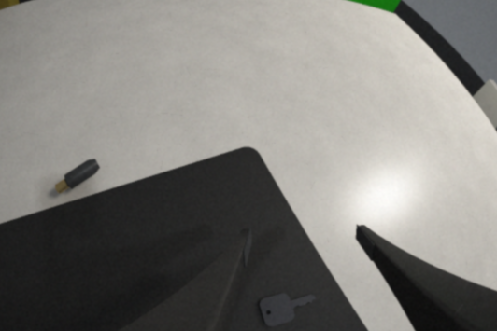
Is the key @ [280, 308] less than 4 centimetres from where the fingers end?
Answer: No.
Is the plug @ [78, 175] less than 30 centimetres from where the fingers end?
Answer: Yes.
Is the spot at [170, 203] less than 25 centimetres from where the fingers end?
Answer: Yes.
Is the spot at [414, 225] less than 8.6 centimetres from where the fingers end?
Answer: No.
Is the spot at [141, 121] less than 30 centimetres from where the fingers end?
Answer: Yes.
